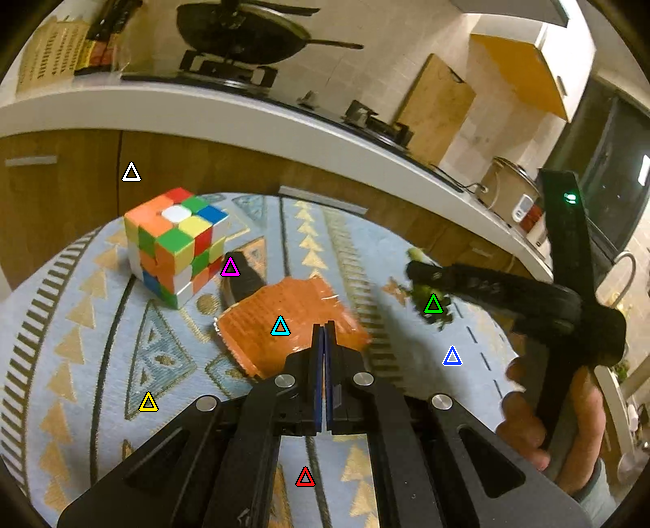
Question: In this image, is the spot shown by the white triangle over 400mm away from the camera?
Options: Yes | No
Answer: No

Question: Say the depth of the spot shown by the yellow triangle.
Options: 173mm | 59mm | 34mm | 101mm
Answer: 101mm

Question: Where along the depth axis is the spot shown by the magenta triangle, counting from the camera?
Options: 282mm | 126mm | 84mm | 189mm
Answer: 189mm

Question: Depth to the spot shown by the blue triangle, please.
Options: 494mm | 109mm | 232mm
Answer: 232mm

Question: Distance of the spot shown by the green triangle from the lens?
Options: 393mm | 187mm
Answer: 187mm

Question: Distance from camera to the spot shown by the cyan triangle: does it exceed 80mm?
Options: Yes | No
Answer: Yes

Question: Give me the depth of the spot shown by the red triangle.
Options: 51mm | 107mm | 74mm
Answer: 107mm

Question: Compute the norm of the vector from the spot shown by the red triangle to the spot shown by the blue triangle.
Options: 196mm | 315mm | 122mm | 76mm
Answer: 196mm

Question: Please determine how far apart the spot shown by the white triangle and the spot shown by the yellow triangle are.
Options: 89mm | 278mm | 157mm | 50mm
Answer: 278mm

